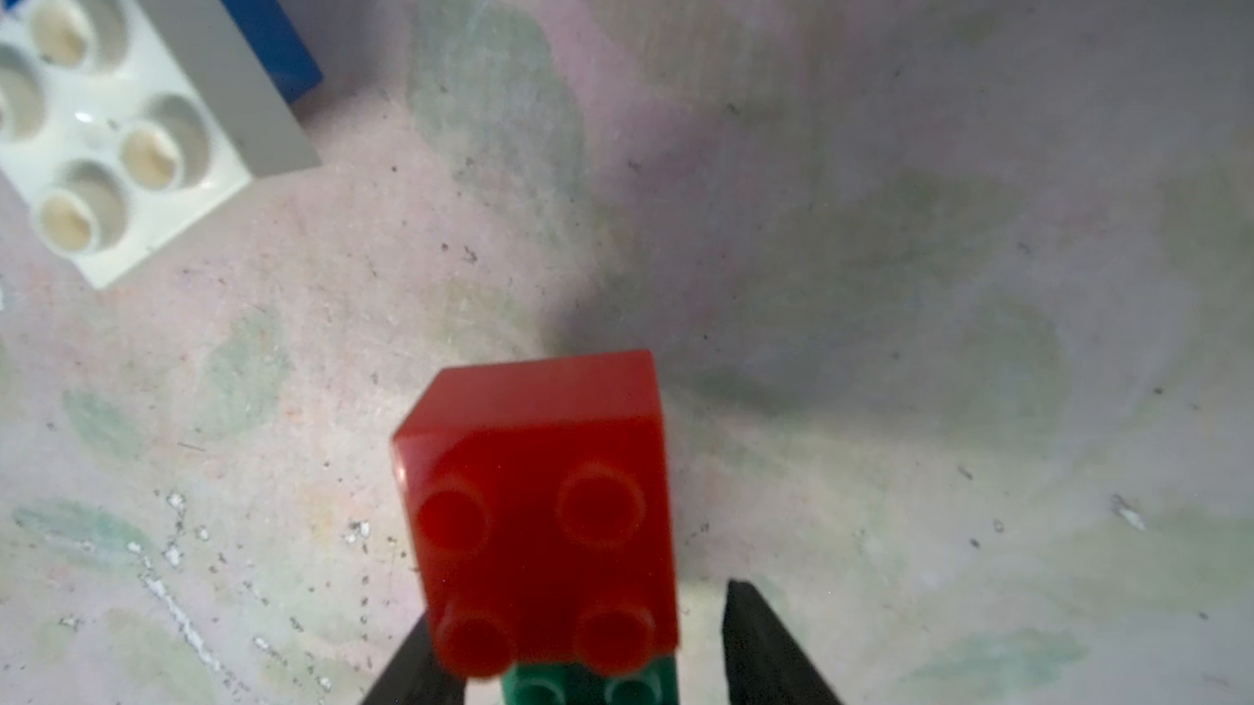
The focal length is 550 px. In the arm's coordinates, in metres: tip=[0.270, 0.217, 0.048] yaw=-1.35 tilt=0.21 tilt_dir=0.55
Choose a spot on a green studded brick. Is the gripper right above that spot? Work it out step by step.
Green studded brick: pixel (588, 695)
Where the gripper would land: (594, 473)
Gap right in the image ≈ 0.001 m
Gap up in the image ≈ -0.013 m
Image right, in the arm's axes = (cos(yaw), sin(yaw)) = (cos(-1.35), sin(-1.35)) = (0.219, -0.976)
Image up, in the arm's axes = (-sin(yaw), cos(yaw)) = (0.976, 0.219)
Move = gap right · image right + gap up · image up = 0.001 · (0.219, -0.976) + (-0.013) · (0.976, 0.219) = (-0.012, -0.004) m
Target = tip + move = (0.270, 0.217) + (-0.012, -0.004) = (0.258, 0.213) m
Distance to move = √((-0.012)² + (-0.004)²) = 0.013 m
Lined up (within 0.02 m)? 0.013 < 0.02, so yes
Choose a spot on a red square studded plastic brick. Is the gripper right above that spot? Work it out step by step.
Red square studded plastic brick: pixel (536, 515)
Where the gripper would land: (594, 473)
Gap right in the image ≈ -0.005 m
Gap up in the image ≈ 0.034 m, ignoring height (the point only appears below the landing spot because of the viewpoint)
Image right, in the arm's axes = (cos(yaw), sin(yaw)) = (cos(-1.35), sin(-1.35)) = (0.219, -0.976)
Image up, in the arm's axes = (-sin(yaw), cos(yaw)) = (0.976, 0.219)
Move = gap right · image right + gap up · image up = -0.005 · (0.219, -0.976) + 0.034 · (0.976, 0.219) = (0.032, 0.012) m
Target = tip + move = (0.270, 0.217) + (0.032, 0.012) = (0.302, 0.229) m
Distance to move = √(0.032² + 0.012²) = 0.034 m
Lined up (within 0.02 m)? 0.034 ≥ 0.02, so no
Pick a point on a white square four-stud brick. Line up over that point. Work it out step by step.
White square four-stud brick: pixel (102, 116)
Where the gripper would land: (594, 473)
Gap right in the image ≈ -0.066 m
Gap up in the image ≈ 0.075 m
Image right, in the arm's axes = (cos(yaw), sin(yaw)) = (cos(-1.35), sin(-1.35)) = (0.219, -0.976)
Image up, in the arm's axes = (-sin(yaw), cos(yaw)) = (0.976, 0.219)
Move = gap right · image right + gap up · image up = -0.066 · (0.219, -0.976) + 0.075 · (0.976, 0.219) = (0.059, 0.081) m
Target = tip + move = (0.270, 0.217) + (0.059, 0.081) = (0.329, 0.298) m
Distance to move = √(0.059² + 0.081²) = 0.100 m
Lined up to begin with (within 0.02 m)? 0.100 ≥ 0.02, so no
